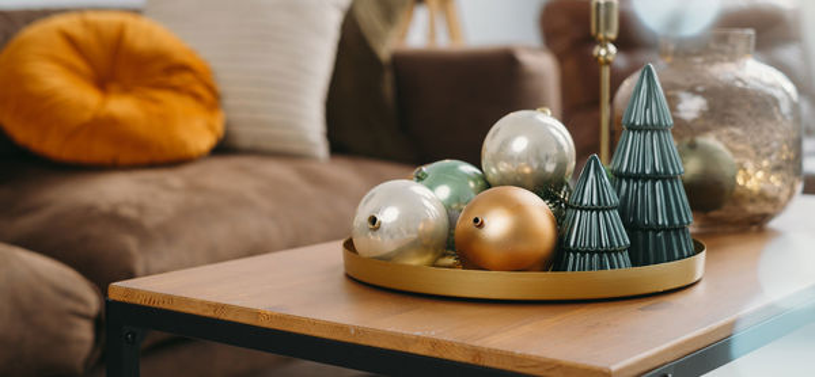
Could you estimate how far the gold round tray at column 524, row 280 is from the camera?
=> 1.14 m
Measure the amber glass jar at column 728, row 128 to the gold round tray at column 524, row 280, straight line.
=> 0.45 m
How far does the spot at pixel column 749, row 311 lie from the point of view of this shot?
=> 1.13 m
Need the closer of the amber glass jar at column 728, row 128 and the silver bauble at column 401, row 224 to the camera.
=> the silver bauble
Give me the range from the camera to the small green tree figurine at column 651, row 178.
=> 1.24 m
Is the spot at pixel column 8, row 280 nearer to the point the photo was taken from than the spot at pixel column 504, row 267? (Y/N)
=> N
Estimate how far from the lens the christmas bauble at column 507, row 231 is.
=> 1.16 m
